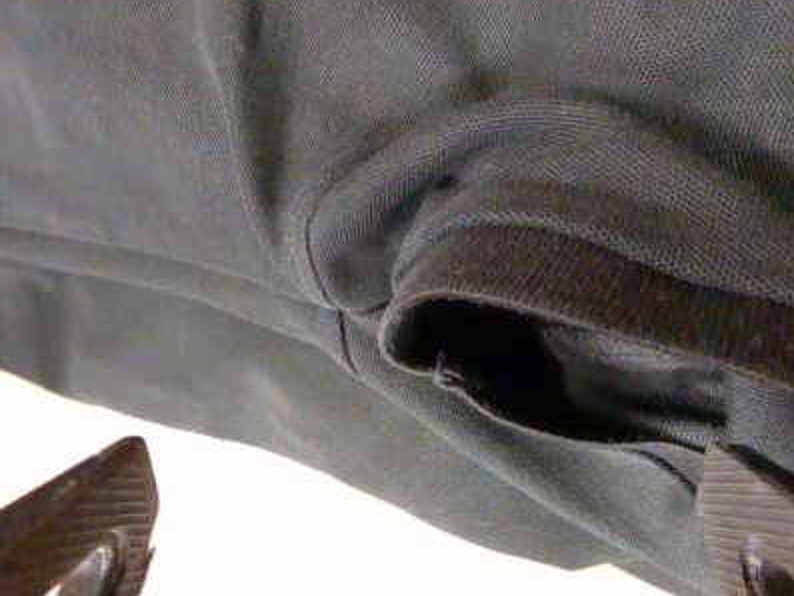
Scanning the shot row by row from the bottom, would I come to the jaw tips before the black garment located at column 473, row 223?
yes
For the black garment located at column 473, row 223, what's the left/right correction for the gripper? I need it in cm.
right 0.6
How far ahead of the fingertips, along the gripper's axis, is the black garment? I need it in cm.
4.5
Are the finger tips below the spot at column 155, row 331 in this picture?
yes
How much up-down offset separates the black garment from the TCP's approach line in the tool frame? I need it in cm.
up 2.0
